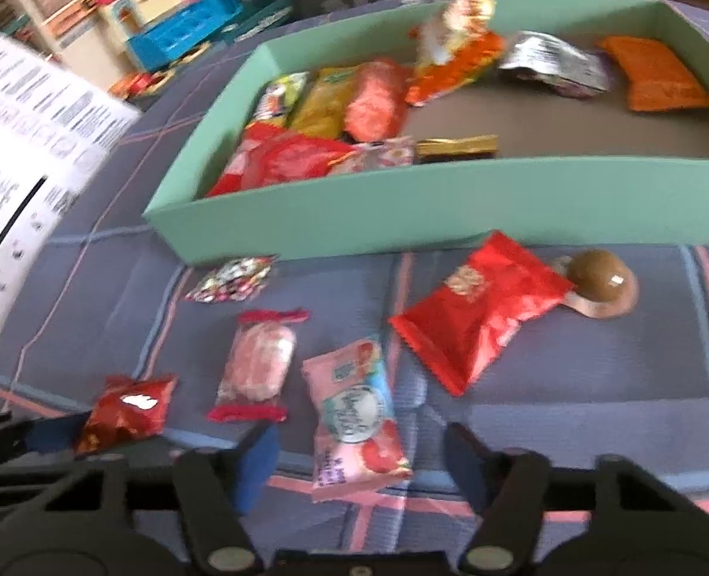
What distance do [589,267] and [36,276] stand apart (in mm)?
482

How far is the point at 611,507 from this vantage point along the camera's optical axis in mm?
59

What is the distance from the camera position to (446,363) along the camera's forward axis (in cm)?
19.0

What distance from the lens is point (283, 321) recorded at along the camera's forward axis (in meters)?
0.231

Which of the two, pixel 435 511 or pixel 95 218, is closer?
pixel 435 511

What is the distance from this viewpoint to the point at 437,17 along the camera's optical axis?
277mm

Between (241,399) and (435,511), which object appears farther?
(241,399)

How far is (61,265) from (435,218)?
1.215 feet

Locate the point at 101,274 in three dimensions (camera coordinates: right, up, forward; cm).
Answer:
(-21.6, 1.5, 33.1)

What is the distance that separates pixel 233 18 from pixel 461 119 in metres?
0.897

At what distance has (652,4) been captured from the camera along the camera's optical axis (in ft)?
0.825

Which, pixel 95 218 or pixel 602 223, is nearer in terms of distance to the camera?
pixel 602 223

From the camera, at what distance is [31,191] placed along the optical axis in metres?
0.468

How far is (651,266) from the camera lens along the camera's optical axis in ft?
0.608

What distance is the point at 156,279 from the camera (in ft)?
0.977

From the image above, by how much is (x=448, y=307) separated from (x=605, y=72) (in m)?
0.258

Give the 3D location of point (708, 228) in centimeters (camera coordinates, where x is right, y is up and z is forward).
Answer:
(18.1, 3.5, 17.0)

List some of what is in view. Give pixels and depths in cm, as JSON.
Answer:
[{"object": "bright red packet", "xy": [478, 315], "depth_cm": 18.5}, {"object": "pink round-label packet", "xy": [355, 413], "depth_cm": 18.1}, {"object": "pink candy packet", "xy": [257, 364], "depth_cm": 21.1}, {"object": "brown chocolate dome", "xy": [599, 283], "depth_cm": 18.1}, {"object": "patterned foil packet", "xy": [230, 280], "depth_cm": 24.9}, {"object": "green box", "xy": [461, 206], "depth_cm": 20.3}]
